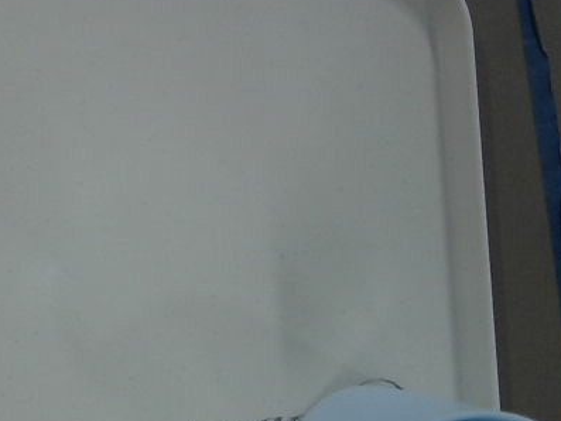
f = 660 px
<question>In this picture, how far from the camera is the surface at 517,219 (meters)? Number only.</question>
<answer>0.260</answer>
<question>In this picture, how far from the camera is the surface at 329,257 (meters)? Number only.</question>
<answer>0.242</answer>
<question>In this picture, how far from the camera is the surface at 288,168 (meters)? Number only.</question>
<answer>0.241</answer>
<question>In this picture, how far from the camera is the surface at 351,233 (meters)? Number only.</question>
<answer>0.245</answer>
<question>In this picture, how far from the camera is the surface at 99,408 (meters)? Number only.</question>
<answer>0.221</answer>
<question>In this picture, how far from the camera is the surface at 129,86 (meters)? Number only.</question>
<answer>0.231</answer>
